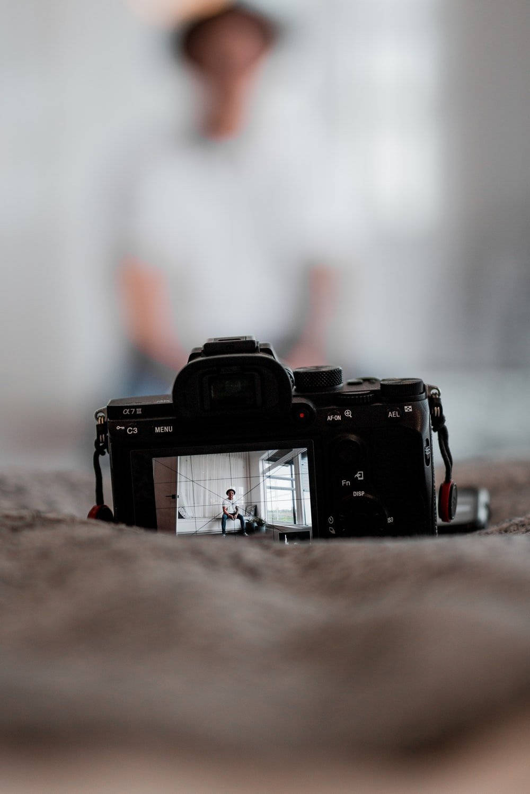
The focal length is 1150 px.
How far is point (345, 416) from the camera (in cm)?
44.5
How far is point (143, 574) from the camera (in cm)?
28.8
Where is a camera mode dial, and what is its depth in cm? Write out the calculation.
Location: (318, 378)
Opposite edges: (294, 379), (342, 376)
Apparent size = sqrt((342 - 294)**2 + (379 - 376)**2) = 48 px
Actual size ~ 1.9 cm
Depth = focal length * actual size / apparent size = 1150 * 1.9 / 48 = 45.5 cm
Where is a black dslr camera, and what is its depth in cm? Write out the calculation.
Location: (275, 451)
Opposite edges: (97, 444), (450, 457)
Apparent size = sqrt((450 - 97)**2 + (457 - 444)**2) = 353 px
Actual size ~ 13.4 cm
Depth = focal length * actual size / apparent size = 1150 * 13.4 / 353 = 43.7 cm
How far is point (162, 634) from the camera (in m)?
0.27
